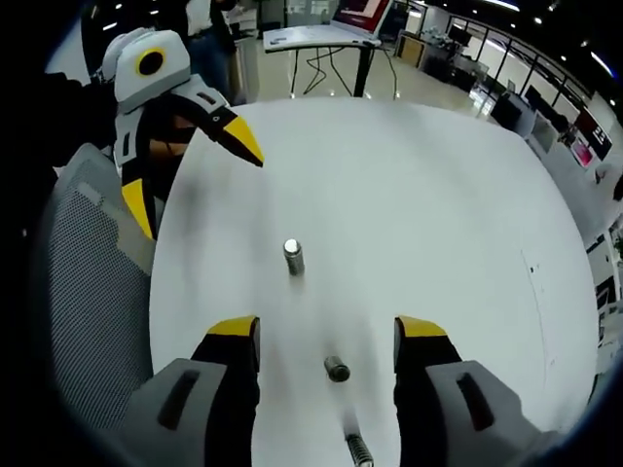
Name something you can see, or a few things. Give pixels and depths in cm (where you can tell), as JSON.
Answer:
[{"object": "upright spring", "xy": [295, 258], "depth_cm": 17.0}, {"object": "short pin", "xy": [338, 370], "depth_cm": 11.7}, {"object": "mesh chair", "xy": [89, 292]}]

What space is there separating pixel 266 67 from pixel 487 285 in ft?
12.765

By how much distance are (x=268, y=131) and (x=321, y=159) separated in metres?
0.123

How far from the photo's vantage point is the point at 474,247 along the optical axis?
0.771ft

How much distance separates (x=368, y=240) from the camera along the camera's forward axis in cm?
23.4

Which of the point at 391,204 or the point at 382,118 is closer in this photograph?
the point at 391,204

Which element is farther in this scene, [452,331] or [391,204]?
[391,204]

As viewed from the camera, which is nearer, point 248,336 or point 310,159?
point 248,336

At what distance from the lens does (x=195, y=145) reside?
1.047ft

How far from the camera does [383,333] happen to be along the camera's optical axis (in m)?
0.182

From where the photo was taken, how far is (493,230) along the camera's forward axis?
0.829 ft

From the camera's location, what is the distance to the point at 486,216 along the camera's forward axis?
0.266 m

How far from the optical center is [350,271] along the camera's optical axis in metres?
0.214

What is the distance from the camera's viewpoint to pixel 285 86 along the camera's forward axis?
2091 millimetres

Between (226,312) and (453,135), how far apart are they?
0.561 metres

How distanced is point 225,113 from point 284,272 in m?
0.167

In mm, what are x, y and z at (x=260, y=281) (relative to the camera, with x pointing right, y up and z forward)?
(-61, -54, 204)

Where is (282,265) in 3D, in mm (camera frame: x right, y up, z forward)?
(-39, -38, 215)
